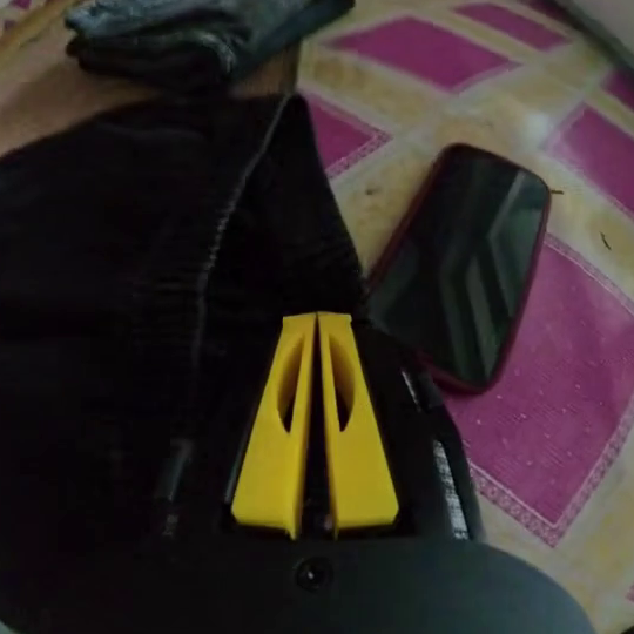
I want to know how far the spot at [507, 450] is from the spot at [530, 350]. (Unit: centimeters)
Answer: 7.0
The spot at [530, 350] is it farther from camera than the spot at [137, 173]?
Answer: No.
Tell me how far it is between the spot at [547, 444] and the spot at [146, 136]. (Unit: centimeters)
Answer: 42.5
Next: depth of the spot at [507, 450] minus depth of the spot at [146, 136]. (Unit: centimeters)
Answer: -9.5
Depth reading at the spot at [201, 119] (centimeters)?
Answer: 26.4
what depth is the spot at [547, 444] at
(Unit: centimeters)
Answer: 17.7
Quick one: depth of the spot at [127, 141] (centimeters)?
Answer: 27.8
